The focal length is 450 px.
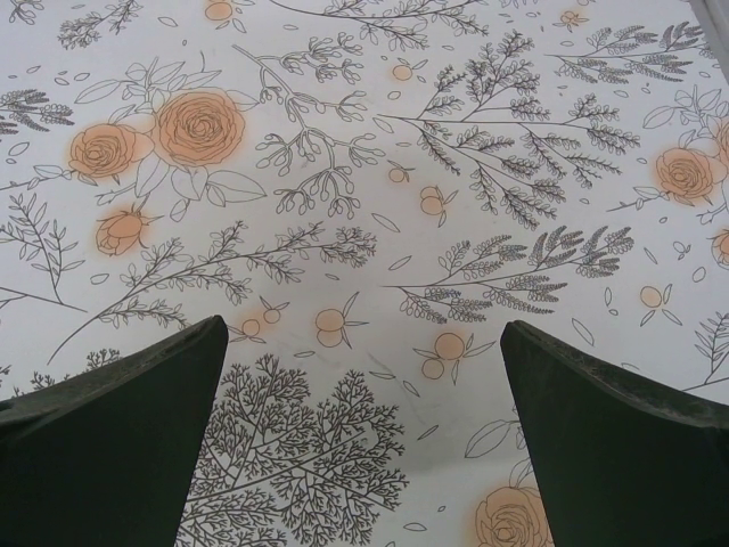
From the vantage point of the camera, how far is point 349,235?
18.6 cm

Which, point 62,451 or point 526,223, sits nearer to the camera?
point 62,451

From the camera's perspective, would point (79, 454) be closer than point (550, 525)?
Yes

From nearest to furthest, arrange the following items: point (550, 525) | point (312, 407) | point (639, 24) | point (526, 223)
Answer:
point (550, 525)
point (312, 407)
point (526, 223)
point (639, 24)

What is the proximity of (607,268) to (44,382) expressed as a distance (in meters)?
0.226

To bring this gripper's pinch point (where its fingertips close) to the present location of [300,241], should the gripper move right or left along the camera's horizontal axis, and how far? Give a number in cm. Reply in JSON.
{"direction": "left", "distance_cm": 2.6}

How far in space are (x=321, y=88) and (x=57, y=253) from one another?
0.132 metres

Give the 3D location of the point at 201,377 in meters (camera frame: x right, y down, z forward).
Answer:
(-0.048, 0.031, 0.130)

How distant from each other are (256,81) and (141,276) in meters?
0.102

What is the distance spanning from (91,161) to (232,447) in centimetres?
13.3

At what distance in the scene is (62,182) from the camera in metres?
0.185

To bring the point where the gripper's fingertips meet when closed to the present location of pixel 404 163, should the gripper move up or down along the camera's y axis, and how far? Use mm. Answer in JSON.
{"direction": "up", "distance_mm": 67}

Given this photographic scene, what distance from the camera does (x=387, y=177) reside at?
19.5 cm

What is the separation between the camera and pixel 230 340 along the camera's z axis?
171 millimetres

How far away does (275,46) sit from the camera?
0.694 feet

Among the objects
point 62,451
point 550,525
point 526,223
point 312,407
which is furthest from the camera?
point 526,223

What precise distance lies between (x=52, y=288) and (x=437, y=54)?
19.7 cm

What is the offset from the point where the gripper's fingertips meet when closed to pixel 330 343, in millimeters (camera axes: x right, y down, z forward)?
(-12, 9, 24)

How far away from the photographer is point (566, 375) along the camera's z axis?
10.2cm

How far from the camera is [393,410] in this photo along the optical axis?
16.7cm

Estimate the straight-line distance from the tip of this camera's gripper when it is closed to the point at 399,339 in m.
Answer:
0.030

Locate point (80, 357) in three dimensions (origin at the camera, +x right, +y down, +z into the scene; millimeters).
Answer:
(-107, 32, 165)

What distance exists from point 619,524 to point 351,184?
0.150 metres

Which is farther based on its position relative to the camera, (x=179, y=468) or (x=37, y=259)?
(x=37, y=259)

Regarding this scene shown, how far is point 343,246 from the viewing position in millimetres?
185

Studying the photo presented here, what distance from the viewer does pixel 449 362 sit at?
0.174 meters

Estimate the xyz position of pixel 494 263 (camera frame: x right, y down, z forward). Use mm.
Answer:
(53, -3, 187)
